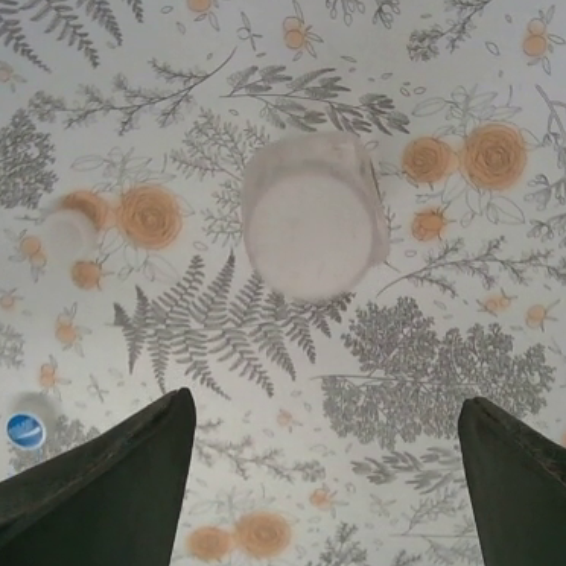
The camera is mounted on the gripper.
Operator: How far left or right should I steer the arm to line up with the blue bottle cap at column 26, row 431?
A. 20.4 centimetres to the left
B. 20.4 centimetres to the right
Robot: A
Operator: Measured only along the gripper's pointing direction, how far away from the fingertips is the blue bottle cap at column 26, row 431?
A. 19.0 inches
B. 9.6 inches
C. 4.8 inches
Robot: C
